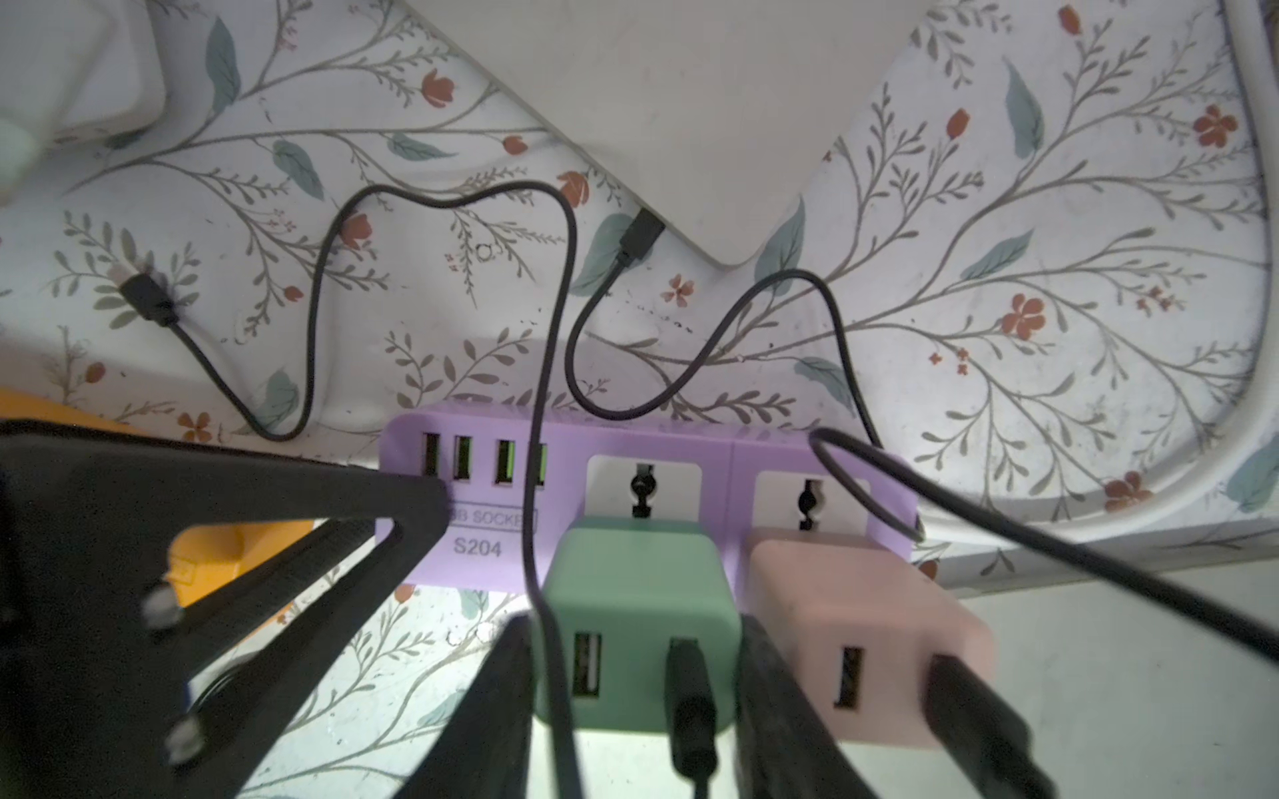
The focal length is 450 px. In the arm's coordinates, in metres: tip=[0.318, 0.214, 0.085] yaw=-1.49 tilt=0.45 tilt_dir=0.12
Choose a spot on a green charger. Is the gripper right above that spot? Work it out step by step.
Green charger: at (635, 588)
Spot straight below the gripper: (636, 646)
Offset right in the image ≈ -0.001 m
Offset up in the image ≈ 0.014 m
Image right, in the arm's axes = (cos(yaw), sin(yaw)) = (cos(-1.49), sin(-1.49)) = (0.081, -0.997)
Image up, in the arm's axes = (-sin(yaw), cos(yaw)) = (0.997, 0.081)
Move = offset right * image right + offset up * image up = -0.001 * (0.081, -0.997) + 0.014 * (0.997, 0.081) = (0.014, 0.002) m
Goal = tip + move = (0.318, 0.214) + (0.014, 0.002) = (0.332, 0.216) m
Length of the move = sqrt(0.014^2 + 0.002^2) = 0.014 m
Lined up (within 0.02 m)? 0.014 < 0.02, so yes
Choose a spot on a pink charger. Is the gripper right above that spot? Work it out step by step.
Pink charger: at (858, 622)
Spot straight below the gripper: (636, 646)
Offset right in the image ≈ 0.046 m
Offset up in the image ≈ 0.006 m
Image right, in the arm's axes = (cos(yaw), sin(yaw)) = (cos(-1.49), sin(-1.49)) = (0.081, -0.997)
Image up, in the arm's axes = (-sin(yaw), cos(yaw)) = (0.997, 0.081)
Move = offset right * image right + offset up * image up = 0.046 * (0.081, -0.997) + 0.006 * (0.997, 0.081) = (0.010, -0.045) m
Goal = tip + move = (0.318, 0.214) + (0.010, -0.045) = (0.328, 0.169) m
Length of the move = sqrt(0.010^2 + (-0.045)^2) = 0.046 m
Lined up (within 0.02 m)? 0.046 >= 0.02, so no
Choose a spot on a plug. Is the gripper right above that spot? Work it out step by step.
Plug: at (640, 239)
Spot straight below the gripper: (636, 646)
Offset right in the image ≈ -0.001 m
Offset up in the image ≈ 0.098 m
Image right, in the arm's axes = (cos(yaw), sin(yaw)) = (cos(-1.49), sin(-1.49)) = (0.081, -0.997)
Image up, in the arm's axes = (-sin(yaw), cos(yaw)) = (0.997, 0.081)
Move = offset right * image right + offset up * image up = -0.001 * (0.081, -0.997) + 0.098 * (0.997, 0.081) = (0.098, 0.009) m
Goal = tip + move = (0.318, 0.214) + (0.098, 0.009) = (0.416, 0.223) m
Length of the move = sqrt(0.098^2 + 0.009^2) = 0.098 m
Lined up (within 0.02 m)? 0.098 >= 0.02, so no
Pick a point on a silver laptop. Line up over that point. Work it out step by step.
Silver laptop: at (678, 104)
Spot straight below the gripper: (636, 646)
Offset right in the image ≈ 0.011 m
Offset up in the image ≈ 0.139 m
Image right, in the arm's axes = (cos(yaw), sin(yaw)) = (cos(-1.49), sin(-1.49)) = (0.081, -0.997)
Image up, in the arm's axes = (-sin(yaw), cos(yaw)) = (0.997, 0.081)
Move = offset right * image right + offset up * image up = 0.011 * (0.081, -0.997) + 0.139 * (0.997, 0.081) = (0.139, 0.000) m
Goal = tip + move = (0.318, 0.214) + (0.139, 0.000) = (0.457, 0.214) m
Length of the move = sqrt(0.139^2 + 0.000^2) = 0.139 m
Lined up to begin with (within 0.02 m)? 0.139 >= 0.02, so no
